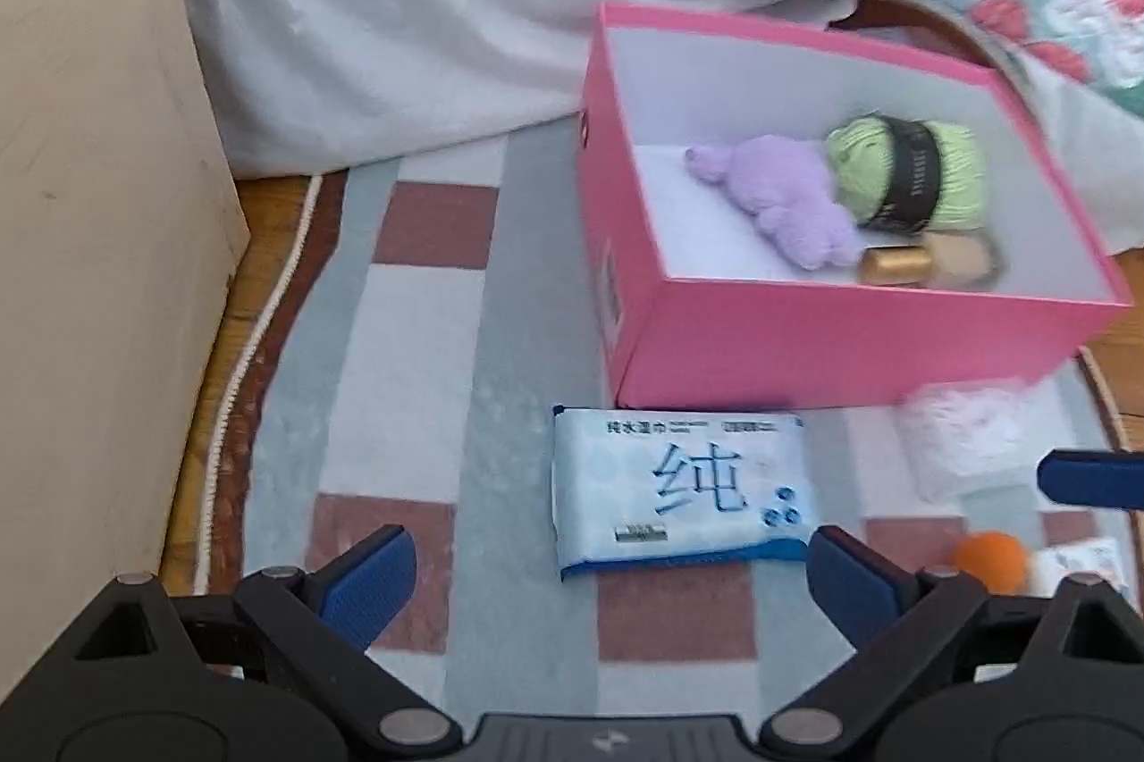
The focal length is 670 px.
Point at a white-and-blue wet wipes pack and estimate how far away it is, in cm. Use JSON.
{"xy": [642, 486], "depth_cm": 28.9}
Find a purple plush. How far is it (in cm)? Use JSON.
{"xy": [776, 179], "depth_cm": 38.2}
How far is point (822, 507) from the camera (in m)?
0.315
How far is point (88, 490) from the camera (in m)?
0.193
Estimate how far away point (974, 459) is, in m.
0.314
